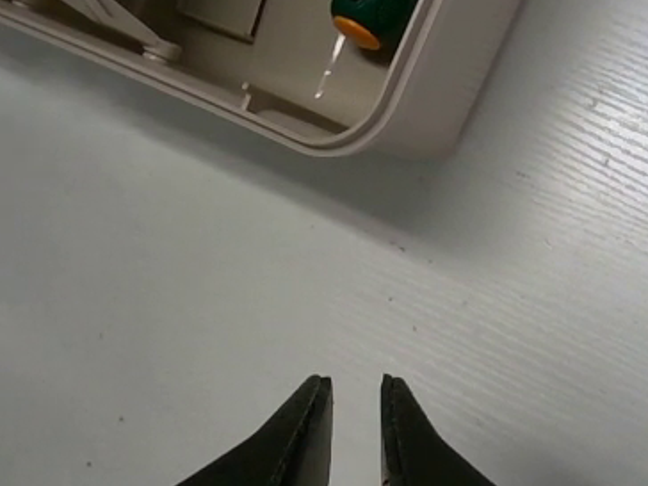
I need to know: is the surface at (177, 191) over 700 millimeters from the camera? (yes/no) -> No.
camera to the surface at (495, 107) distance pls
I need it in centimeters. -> It's 29.1 centimeters away.
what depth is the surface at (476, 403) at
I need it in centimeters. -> The surface at (476, 403) sits about 28.6 centimeters away.
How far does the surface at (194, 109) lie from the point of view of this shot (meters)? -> 0.359 meters, roughly.
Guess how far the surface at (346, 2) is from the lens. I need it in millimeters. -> 285 millimeters, roughly.
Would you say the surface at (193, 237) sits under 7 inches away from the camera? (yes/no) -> No.
